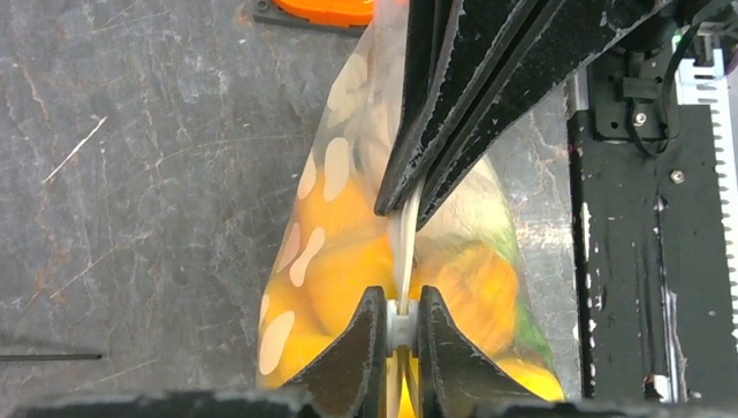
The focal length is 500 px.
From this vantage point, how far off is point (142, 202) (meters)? Approximately 0.396 m.
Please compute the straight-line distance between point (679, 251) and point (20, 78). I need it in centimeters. Approximately 53.8 cm.
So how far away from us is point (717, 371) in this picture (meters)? Approximately 0.344 m.
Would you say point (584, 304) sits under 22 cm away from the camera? No.
